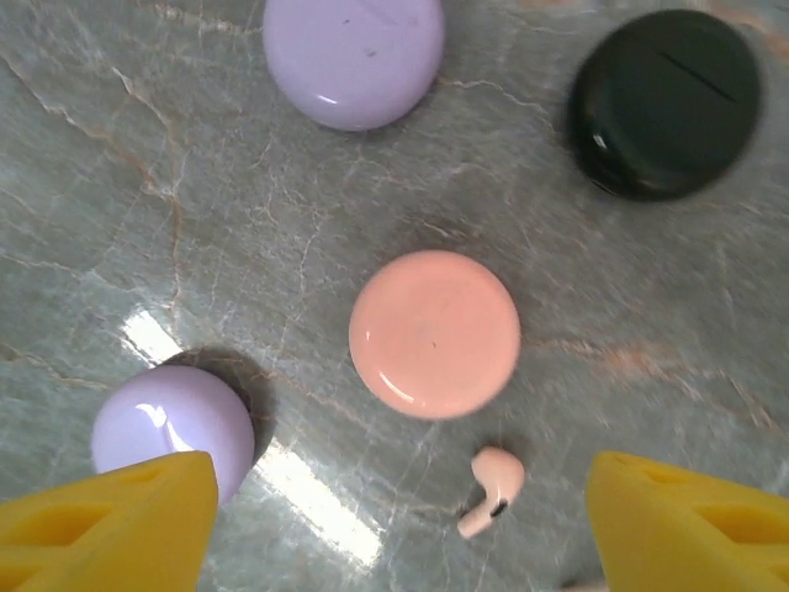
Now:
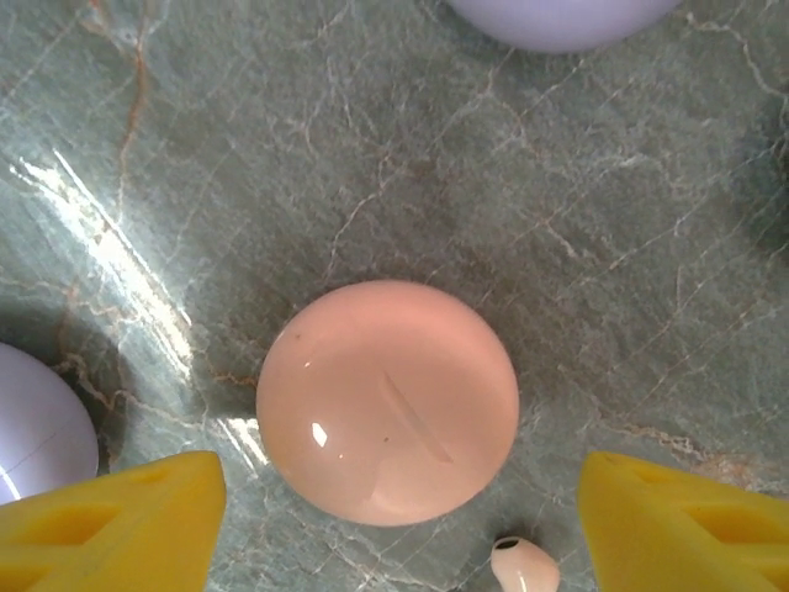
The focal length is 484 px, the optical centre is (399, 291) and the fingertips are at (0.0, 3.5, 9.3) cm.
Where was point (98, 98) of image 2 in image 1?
[156, 227]
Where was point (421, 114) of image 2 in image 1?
[327, 182]
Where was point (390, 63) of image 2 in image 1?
[301, 161]
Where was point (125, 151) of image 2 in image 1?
[175, 251]
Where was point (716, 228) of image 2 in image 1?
[532, 192]
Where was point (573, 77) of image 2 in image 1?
[405, 134]
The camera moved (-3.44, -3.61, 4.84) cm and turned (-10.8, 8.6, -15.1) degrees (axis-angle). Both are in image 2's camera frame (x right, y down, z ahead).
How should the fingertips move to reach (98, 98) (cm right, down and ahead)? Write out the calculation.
In image 1: (156, 227)
Lens distortion: small
Corrected for the turn = (156, 227) rotated by (10.8, -8.6, 15.1) degrees = (82, 38)
Parallax in y = 38 - 98 = -60 px
Pixels from centre = 38 - 291 = -253 px
Depth = (focal length · move down - pixels from centre · move ahead) / parallax = (484 · (-3.61) - (-253) · 4.84) / (-60) = (-1747.24 - (-1224.52)) / (-60) = -522.72 / (-60) = 8.7 cm
Right of the camera = (x - centre x) · depth / focal length = (98 - 399) · 8.7 / 484 = -5.4 cm
Down from the camera = (y - centre y) · depth / focal length = (98 - 291) · 8.7 / 484 = -3.5 cm
From the fingertips = (right, down, depth) - fingertips = (-5.4, -3.5, 8.7) - (0.0, 3.5, 9.3) = (-5.4, -7.0, -0.6) cm
Would the fingertips close on that exact spot? no
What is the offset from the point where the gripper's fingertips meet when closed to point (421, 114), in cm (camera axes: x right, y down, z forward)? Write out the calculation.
In image 1: (327, 182)
Lens distortion: small
Corrected for the turn = (327, 182) rotated by (10.8, -8.6, 15.1) degrees = (291, 49)
Parallax in x = 291 - 421 = -130 px
Pixels from centre = 291 - 399 = -108 px
Depth = (focal length · move right - pixels from centre · move ahead) / parallax = (484 · (-3.44) - (-108) · 4.84) / (-130) = (-1664.96 - (-522.72)) / (-130) = -1142.24 / (-130) = 8.8 cm
Right of the camera = (x - centre x) · depth / focal length = (421 - 399) · 8.8 / 484 = 0.4 cm
Down from the camera = (y - centre y) · depth / focal length = (114 - 291) · 8.8 / 484 = -3.2 cm
From the fingertips = (right, down, depth) - fingertips = (0.4, -3.2, 8.8) - (0.0, 3.5, 9.3) = (0.4, -6.7, -0.5) cm
Would the fingertips close on that exact spot? no
